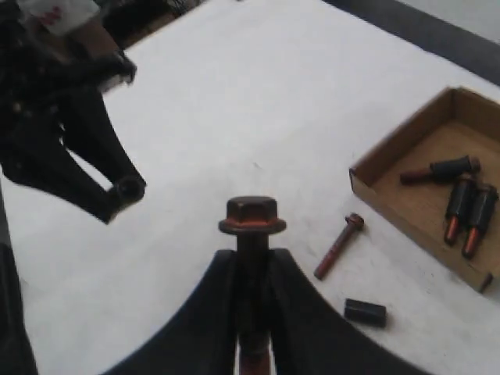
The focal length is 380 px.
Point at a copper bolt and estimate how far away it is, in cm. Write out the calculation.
Position in the image: (355, 222)
Opposite edges: (314, 274), (359, 216)
Size in pixels = sqrt((359 - 314)**2 + (274 - 216)**2) = 73 px
True size ~ 7.3 cm
Depth = focal length * true size / size in pixels = 380 * 7.3 / 73 = 38.0 cm
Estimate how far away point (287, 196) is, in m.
0.44
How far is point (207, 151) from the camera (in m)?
0.52
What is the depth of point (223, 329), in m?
0.08
